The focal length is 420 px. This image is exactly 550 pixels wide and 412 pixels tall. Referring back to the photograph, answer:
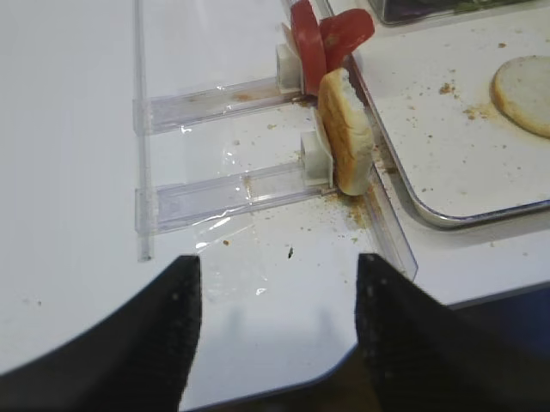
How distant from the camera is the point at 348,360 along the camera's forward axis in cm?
26.2

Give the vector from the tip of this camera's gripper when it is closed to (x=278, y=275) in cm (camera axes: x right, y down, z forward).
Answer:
(0.0, 3.4, 17.3)

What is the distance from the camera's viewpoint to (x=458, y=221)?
0.293 m

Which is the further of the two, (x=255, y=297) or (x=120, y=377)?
(x=255, y=297)

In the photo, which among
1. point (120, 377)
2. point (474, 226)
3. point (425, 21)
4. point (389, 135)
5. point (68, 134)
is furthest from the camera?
point (425, 21)

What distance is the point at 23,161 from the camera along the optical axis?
0.370m

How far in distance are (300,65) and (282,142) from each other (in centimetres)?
6.4

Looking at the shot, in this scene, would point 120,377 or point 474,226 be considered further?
point 474,226

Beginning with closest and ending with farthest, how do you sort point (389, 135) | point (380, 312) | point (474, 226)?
point (380, 312), point (474, 226), point (389, 135)

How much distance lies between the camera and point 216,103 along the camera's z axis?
15.39 inches

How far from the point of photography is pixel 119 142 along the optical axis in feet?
1.224

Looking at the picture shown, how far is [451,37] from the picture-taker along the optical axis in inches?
16.17

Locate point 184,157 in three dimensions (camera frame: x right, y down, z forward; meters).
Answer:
(-0.078, -0.025, 0.358)

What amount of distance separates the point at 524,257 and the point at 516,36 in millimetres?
232

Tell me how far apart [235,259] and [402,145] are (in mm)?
163

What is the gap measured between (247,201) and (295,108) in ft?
0.342

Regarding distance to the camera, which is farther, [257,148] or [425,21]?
[425,21]

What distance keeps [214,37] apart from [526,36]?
0.306 meters

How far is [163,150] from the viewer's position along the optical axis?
36.4 centimetres

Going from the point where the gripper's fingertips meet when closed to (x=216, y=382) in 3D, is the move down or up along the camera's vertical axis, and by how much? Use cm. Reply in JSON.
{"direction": "down", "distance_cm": 9.2}

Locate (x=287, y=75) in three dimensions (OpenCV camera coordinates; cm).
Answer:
(1.0, -9.6, 36.4)

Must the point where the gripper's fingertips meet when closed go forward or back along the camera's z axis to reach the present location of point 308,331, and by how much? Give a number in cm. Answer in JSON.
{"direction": "forward", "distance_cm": 15.1}

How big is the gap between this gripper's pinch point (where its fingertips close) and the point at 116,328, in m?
0.052

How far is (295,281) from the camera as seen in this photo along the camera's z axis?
0.291m

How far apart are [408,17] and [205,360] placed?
14.45 inches

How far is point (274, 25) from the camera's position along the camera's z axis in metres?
0.448

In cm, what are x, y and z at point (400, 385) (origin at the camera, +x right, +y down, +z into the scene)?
(2.5, 4.0, 8.5)
